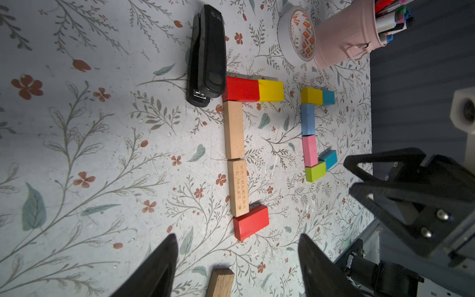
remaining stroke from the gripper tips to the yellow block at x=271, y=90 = 22.1 cm
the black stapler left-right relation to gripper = left
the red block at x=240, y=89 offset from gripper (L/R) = right by 0.6 cm
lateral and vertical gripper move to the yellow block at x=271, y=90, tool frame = right by 5.6 cm, up by 4.4 cm
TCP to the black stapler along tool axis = 13.6 cm
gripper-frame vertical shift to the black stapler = up by 9.4 cm
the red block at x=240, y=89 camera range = 23.6 cm
